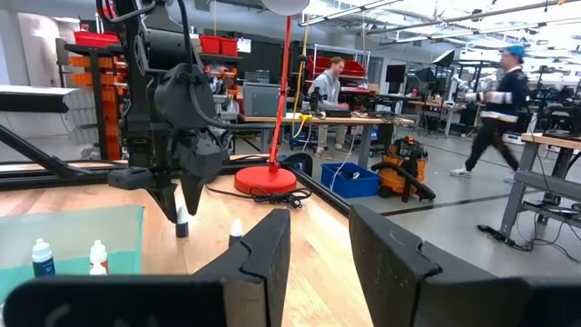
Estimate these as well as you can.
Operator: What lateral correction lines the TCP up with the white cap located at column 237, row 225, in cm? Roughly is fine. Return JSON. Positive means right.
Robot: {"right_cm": -9}
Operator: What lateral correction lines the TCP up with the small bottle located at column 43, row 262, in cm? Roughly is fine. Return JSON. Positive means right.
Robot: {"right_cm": -30}
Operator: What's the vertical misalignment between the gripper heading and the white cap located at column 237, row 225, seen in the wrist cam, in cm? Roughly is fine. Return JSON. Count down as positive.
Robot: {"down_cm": 18}
